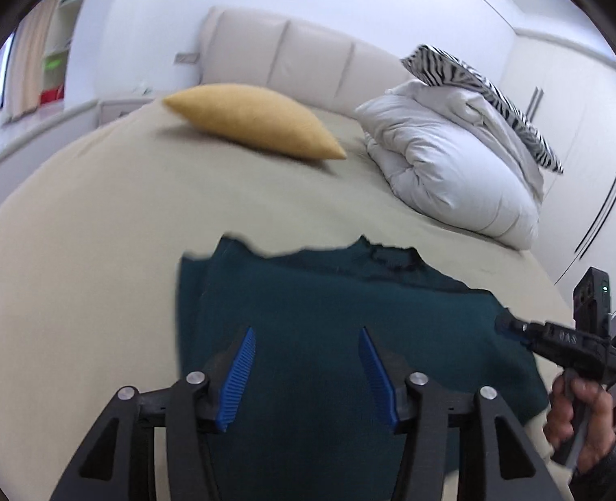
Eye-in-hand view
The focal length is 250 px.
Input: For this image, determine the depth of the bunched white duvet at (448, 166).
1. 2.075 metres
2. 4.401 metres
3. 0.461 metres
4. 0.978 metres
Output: 3
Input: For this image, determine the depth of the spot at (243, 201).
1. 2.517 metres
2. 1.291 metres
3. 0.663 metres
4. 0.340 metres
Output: 4
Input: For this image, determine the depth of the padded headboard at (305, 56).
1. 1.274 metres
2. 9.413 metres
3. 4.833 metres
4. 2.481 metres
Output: 1
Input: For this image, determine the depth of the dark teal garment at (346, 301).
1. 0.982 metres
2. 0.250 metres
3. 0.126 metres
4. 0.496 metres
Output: 2
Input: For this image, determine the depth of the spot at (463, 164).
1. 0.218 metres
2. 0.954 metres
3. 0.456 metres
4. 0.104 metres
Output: 3
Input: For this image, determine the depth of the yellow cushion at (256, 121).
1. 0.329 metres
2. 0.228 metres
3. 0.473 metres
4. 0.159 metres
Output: 3
